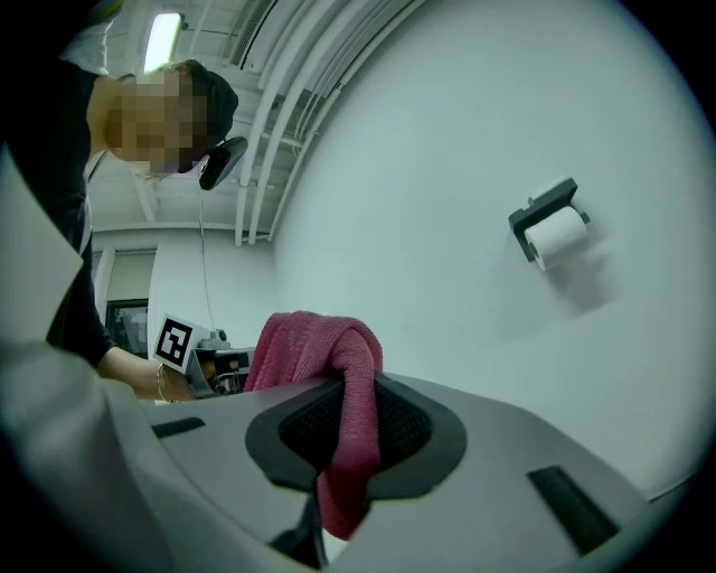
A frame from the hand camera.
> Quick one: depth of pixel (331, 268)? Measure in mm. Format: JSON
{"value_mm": 994}
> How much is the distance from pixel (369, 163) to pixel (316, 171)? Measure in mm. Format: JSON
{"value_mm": 675}
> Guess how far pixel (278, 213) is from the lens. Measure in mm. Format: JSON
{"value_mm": 1748}
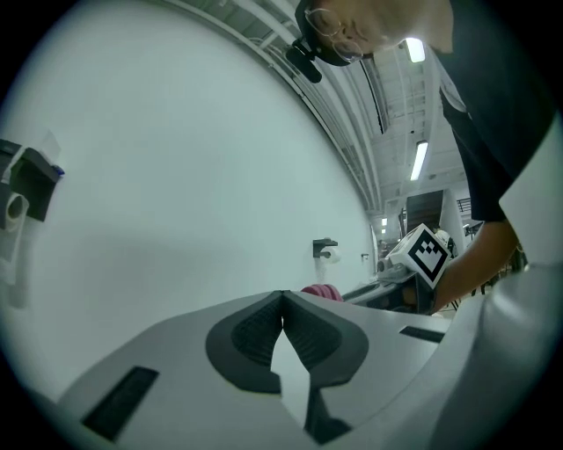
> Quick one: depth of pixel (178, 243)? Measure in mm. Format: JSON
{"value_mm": 264}
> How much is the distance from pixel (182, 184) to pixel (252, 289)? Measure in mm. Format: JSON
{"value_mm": 363}
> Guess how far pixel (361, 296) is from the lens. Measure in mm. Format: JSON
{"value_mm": 150}
